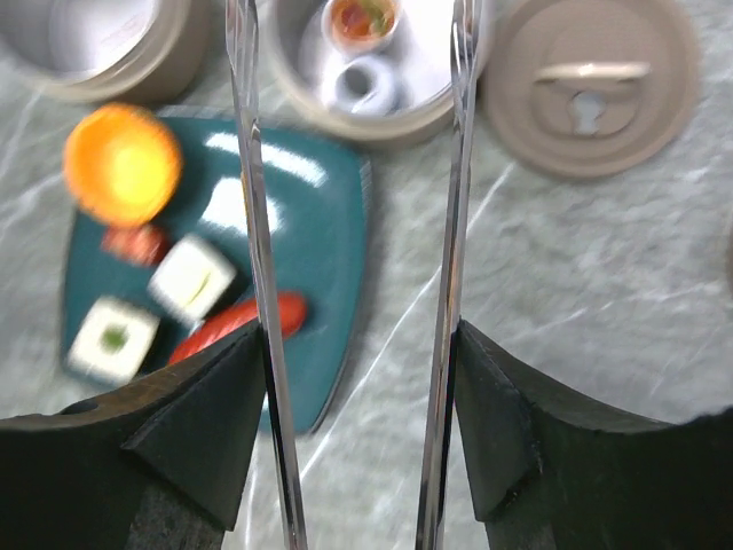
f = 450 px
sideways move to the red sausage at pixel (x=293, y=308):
left by 4.1 centimetres
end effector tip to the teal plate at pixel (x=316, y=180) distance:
13.7 centimetres
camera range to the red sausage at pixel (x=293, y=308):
25.3 centimetres
